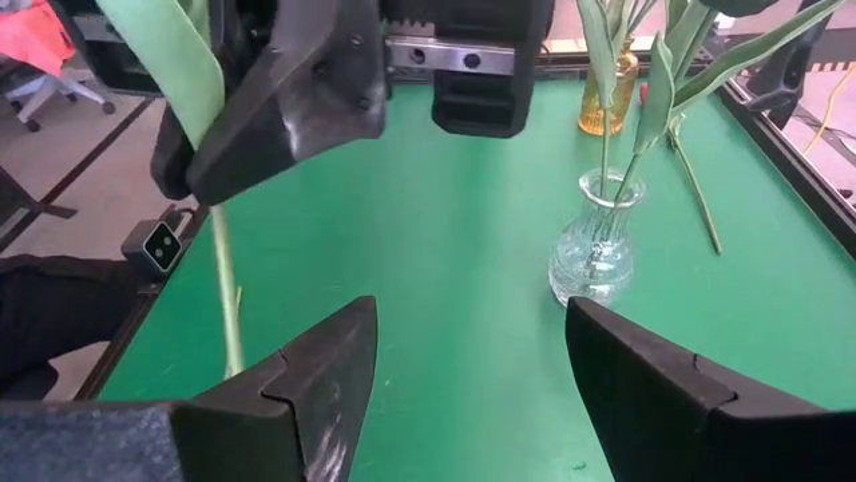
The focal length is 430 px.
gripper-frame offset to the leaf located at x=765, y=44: right: 14.1 centimetres / up: 7.2 centimetres / forward: 12.0 centimetres
